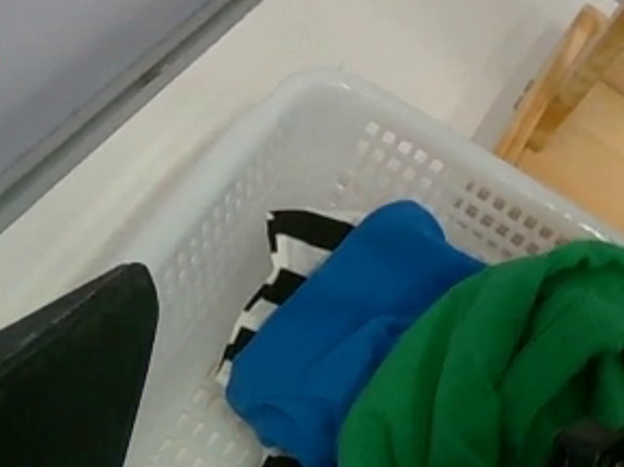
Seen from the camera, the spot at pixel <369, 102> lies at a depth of 0.466 m.
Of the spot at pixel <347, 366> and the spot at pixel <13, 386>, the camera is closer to the spot at pixel <13, 386>.
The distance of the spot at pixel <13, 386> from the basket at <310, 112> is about 0.376 m.
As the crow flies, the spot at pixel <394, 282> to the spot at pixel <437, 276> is 0.023 m.
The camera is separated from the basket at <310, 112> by 0.467 m.
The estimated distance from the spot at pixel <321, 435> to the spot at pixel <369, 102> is 0.181 m.
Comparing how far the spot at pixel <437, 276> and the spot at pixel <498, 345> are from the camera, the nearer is the spot at pixel <498, 345>.
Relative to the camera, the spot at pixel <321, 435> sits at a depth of 0.411 m.
